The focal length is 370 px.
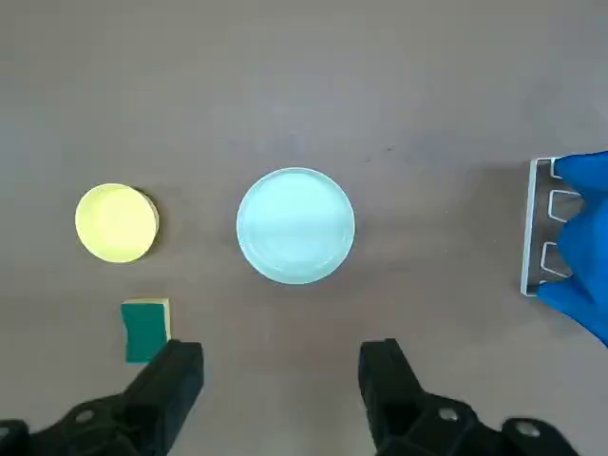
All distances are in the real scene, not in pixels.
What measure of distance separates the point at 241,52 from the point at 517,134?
44.3 centimetres

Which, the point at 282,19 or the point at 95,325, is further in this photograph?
the point at 95,325

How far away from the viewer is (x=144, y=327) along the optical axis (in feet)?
1.961

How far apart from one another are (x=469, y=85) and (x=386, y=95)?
12.9cm

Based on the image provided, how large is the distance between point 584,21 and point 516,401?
629 mm

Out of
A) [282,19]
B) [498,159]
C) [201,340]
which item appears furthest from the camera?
[201,340]

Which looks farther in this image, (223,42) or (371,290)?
(371,290)

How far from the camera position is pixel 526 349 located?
2.084 ft

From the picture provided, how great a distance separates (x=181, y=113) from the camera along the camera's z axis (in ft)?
1.830

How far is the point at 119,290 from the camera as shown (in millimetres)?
605

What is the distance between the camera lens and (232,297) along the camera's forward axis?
61.0 cm

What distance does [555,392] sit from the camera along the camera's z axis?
651 mm

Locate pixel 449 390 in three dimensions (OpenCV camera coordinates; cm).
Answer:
(25.3, 28.2, 64.6)

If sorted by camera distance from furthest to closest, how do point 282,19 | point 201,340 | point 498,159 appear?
point 201,340 → point 498,159 → point 282,19

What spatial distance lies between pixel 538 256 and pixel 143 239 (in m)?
0.640

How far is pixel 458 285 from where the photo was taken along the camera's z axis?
2.011 feet

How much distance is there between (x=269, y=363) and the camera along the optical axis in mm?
631

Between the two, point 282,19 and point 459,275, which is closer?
point 282,19

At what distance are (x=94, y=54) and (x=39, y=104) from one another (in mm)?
115

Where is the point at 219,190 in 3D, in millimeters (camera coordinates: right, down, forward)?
(-137, -65, 579)

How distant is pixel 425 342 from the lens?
0.629m

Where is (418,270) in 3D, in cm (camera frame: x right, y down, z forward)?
(18.4, 6.3, 60.7)

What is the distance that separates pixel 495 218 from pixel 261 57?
0.447 meters
